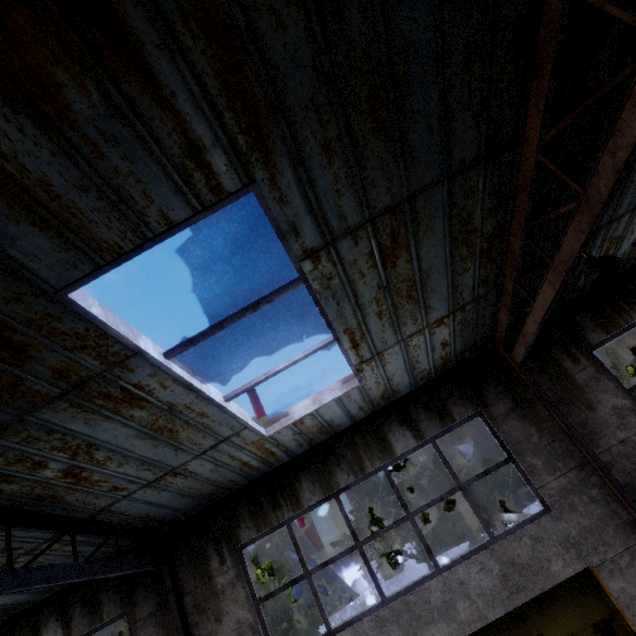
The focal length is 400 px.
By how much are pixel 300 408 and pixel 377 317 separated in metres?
2.37

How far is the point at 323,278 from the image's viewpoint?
15.8 feet

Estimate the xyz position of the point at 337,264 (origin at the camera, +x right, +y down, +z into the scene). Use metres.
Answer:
(0.24, -0.62, 4.74)

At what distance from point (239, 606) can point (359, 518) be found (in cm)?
1886

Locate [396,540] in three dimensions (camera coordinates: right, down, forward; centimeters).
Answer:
(523, 1466, 2579)

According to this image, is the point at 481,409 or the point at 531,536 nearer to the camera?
the point at 531,536

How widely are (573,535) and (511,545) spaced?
103cm

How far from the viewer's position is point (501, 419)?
7641 mm

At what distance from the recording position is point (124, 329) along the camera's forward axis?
14.0 feet

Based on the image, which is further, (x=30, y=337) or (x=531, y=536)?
(x=531, y=536)

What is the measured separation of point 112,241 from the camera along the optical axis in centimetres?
347

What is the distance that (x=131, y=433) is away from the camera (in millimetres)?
5500

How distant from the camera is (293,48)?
9.77ft

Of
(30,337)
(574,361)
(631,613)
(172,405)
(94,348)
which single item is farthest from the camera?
(574,361)

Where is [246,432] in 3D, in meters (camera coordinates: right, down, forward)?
(-1.19, 1.92, 6.77)

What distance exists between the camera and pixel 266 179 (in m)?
3.62

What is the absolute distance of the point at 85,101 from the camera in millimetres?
2733

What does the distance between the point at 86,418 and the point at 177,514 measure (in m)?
4.16

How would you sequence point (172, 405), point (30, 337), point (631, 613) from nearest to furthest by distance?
point (30, 337)
point (172, 405)
point (631, 613)

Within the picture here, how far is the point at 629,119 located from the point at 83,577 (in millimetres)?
8609

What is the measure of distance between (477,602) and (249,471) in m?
4.63

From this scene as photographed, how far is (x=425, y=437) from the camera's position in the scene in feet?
25.8

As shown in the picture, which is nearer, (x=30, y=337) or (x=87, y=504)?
(x=30, y=337)
